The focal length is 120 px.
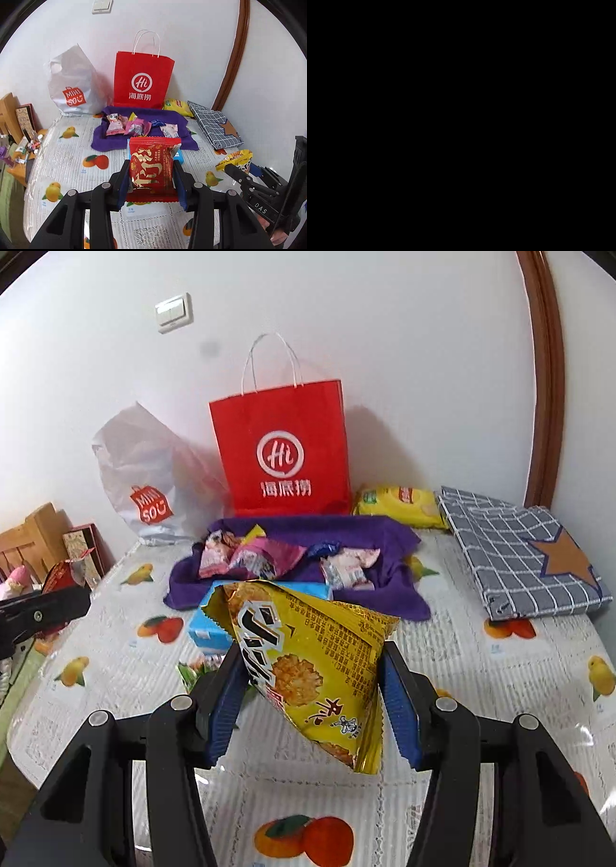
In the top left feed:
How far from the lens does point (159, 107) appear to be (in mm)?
544

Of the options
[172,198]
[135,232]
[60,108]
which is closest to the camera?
[172,198]

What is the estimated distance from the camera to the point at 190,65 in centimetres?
55.1

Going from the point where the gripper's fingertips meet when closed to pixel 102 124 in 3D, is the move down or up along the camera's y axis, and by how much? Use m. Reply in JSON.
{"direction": "up", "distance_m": 0.065}

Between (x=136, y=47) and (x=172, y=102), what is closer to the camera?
(x=136, y=47)

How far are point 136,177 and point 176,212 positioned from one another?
0.793 ft

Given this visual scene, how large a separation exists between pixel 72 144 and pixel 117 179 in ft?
1.190

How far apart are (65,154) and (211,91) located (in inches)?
34.26

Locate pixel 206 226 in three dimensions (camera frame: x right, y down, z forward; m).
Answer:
(0.027, 0.046, 0.040)

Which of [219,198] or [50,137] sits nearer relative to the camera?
[219,198]

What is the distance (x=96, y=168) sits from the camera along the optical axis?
0.304 m

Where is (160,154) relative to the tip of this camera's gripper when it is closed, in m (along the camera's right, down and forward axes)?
(0.008, -0.016, -0.027)

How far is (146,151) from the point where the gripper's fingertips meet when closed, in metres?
0.031

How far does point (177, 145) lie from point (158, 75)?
40.5cm

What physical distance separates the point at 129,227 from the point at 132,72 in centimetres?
50.2

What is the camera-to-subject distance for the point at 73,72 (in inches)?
11.67

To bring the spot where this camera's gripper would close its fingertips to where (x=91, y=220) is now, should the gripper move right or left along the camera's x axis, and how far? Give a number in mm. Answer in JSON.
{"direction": "left", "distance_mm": 31}

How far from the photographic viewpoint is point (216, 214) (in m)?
0.247

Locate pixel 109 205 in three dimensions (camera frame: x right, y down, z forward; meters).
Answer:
(-0.027, 0.046, 0.061)

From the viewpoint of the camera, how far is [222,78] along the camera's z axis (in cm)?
63.3

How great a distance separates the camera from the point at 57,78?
280 mm

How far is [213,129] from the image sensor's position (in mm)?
541

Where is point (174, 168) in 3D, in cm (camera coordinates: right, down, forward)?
(2.0, 3.1, 9.8)

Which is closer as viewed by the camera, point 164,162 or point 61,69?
point 164,162

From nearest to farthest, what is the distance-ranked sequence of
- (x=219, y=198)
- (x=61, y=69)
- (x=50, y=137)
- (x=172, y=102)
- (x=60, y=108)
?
(x=219, y=198) < (x=61, y=69) < (x=50, y=137) < (x=60, y=108) < (x=172, y=102)

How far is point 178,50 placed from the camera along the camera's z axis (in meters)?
0.485

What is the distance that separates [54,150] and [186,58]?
0.728m
